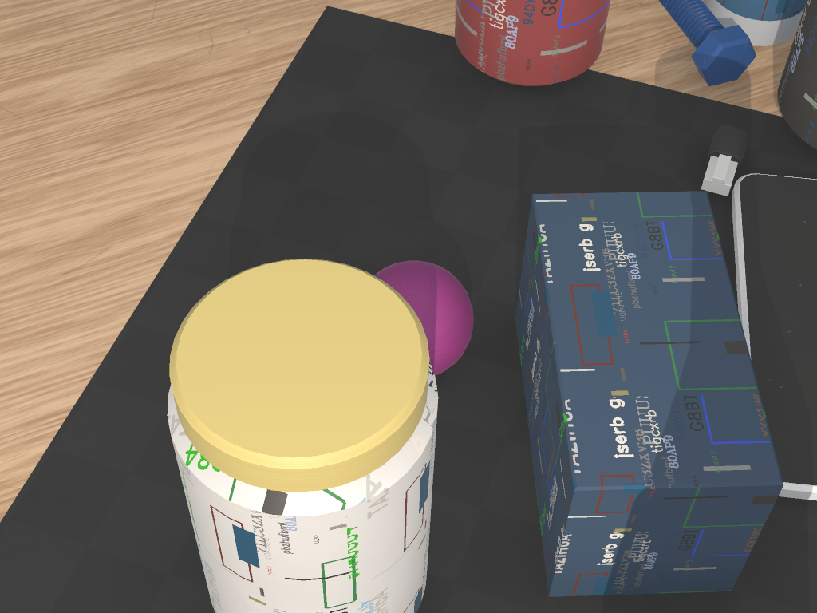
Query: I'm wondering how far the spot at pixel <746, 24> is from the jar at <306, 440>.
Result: Straight line: 14.8 inches.
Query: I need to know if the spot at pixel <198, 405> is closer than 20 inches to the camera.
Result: yep
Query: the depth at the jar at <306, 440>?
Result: It's 11.9 inches away.
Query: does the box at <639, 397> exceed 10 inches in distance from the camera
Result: yep
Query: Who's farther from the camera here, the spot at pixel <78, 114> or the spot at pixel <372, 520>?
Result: The spot at pixel <78, 114>, by depth.
